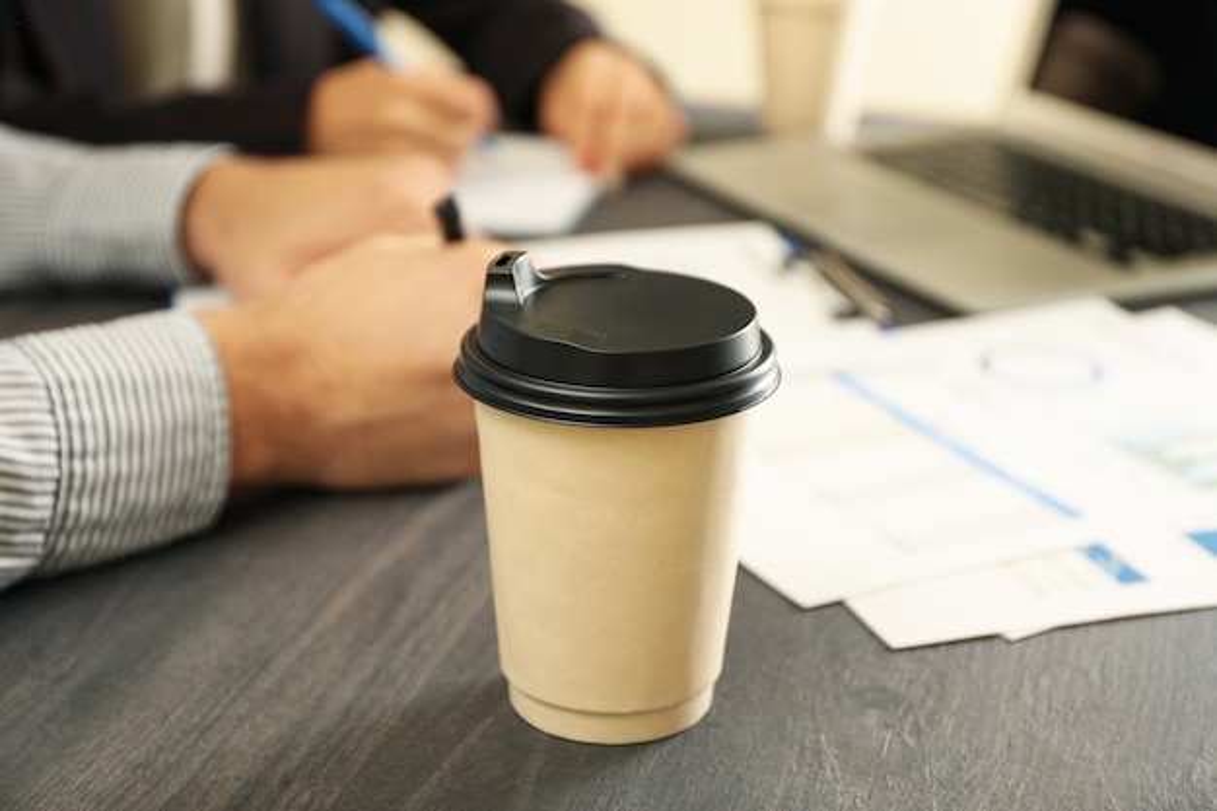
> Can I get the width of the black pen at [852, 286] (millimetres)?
11 millimetres
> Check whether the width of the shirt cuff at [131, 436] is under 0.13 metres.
Yes.
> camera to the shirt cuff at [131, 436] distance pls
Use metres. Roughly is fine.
Depth: 0.61 metres.
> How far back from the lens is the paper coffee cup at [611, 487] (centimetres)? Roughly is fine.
I'd estimate 48 centimetres.
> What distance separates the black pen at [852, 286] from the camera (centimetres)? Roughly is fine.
About 81 centimetres from the camera.
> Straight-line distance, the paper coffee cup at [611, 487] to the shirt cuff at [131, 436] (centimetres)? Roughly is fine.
Roughly 21 centimetres in a straight line.
